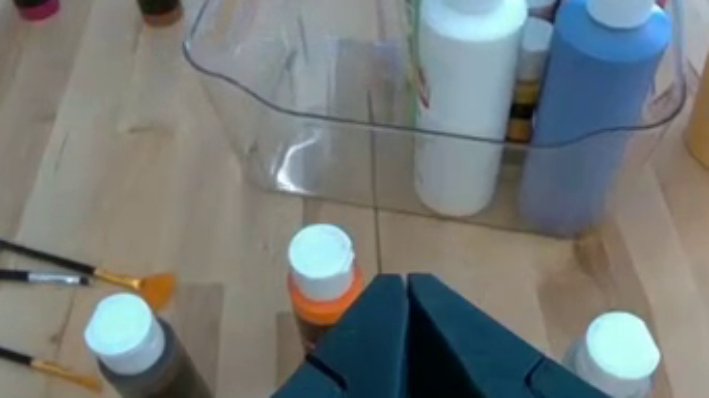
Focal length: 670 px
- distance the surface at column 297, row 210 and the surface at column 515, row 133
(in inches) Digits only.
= 5.6
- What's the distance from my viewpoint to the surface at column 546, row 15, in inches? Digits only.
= 12.8
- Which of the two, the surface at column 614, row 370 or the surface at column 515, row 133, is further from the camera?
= surface at column 515, row 133
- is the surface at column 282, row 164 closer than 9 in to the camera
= No.
